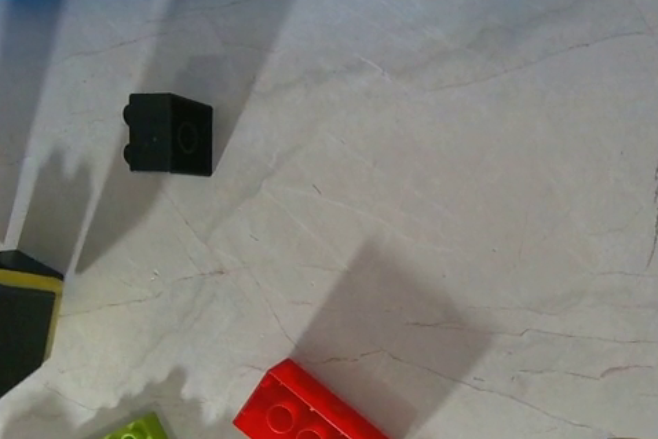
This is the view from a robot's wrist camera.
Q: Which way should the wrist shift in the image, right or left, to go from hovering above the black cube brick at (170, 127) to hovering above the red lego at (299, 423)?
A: right
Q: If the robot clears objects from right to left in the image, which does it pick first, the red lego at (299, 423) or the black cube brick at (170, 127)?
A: the red lego
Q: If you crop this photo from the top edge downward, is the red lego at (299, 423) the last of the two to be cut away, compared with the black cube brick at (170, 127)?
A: yes
